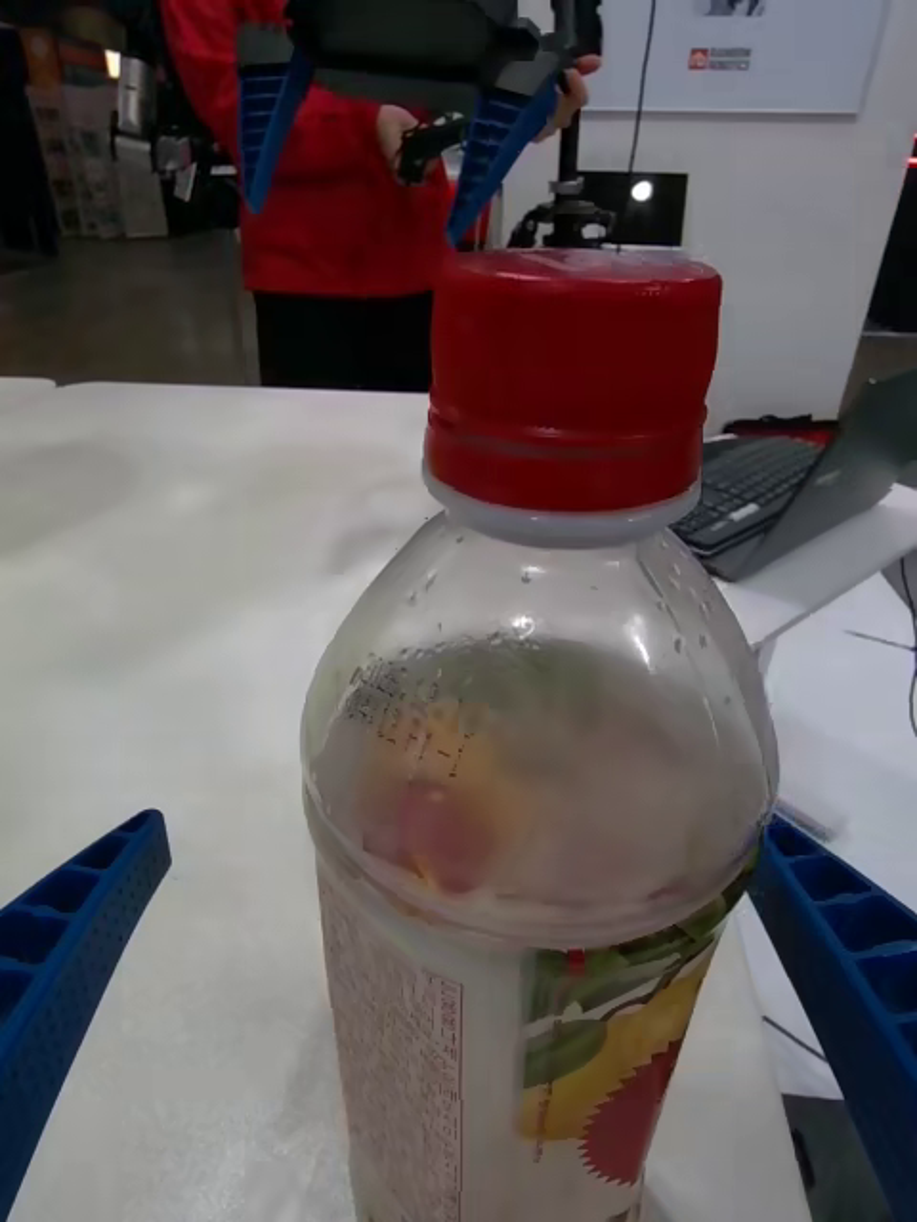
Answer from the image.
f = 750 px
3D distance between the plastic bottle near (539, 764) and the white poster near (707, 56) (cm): 260
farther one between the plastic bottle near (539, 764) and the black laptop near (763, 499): black laptop
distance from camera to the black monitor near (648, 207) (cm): 228
